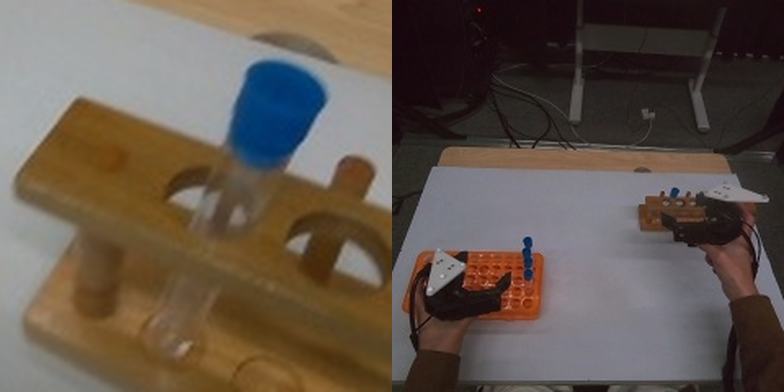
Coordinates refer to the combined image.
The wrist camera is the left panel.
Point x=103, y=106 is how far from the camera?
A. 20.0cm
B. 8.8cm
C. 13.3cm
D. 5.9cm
A
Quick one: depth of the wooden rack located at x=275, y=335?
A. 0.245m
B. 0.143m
A
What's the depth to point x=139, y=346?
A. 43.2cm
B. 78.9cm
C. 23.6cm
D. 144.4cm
C
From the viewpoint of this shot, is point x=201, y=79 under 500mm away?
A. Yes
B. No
A
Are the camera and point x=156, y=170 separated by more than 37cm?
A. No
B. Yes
A
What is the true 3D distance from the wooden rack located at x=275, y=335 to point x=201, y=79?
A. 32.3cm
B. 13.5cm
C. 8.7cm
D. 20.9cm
B
